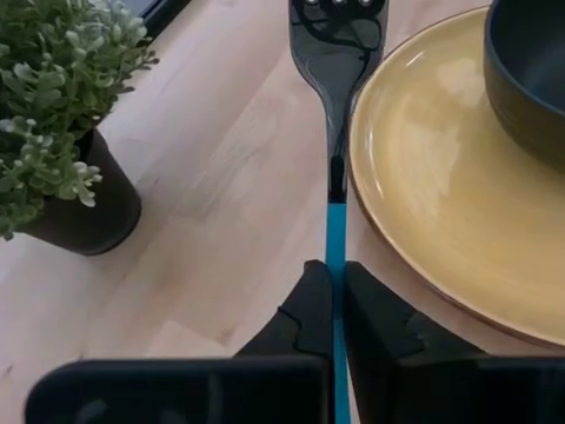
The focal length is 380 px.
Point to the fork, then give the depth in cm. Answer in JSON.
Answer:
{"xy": [333, 47], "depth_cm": 9.2}

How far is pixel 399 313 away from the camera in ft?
0.23

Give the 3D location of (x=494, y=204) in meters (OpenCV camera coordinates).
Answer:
(0.127, -0.005, 0.221)

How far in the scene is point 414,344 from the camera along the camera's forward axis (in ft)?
0.20

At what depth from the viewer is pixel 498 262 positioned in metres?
0.20

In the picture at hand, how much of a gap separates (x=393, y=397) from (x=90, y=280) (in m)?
0.26

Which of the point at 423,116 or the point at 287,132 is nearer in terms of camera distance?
the point at 423,116

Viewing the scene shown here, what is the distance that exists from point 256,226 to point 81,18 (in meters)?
0.15

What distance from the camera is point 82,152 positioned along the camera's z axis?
0.22 m

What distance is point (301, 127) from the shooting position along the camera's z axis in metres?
0.30

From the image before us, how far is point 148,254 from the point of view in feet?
0.89

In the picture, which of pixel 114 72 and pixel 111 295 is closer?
pixel 114 72

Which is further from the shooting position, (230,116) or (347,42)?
(230,116)

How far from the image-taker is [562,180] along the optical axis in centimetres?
21.7

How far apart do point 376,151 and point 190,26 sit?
271mm

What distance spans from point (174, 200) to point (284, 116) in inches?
4.31

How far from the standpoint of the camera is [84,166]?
16.3cm

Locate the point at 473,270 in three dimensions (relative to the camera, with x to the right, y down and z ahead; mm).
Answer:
(106, 32, 205)
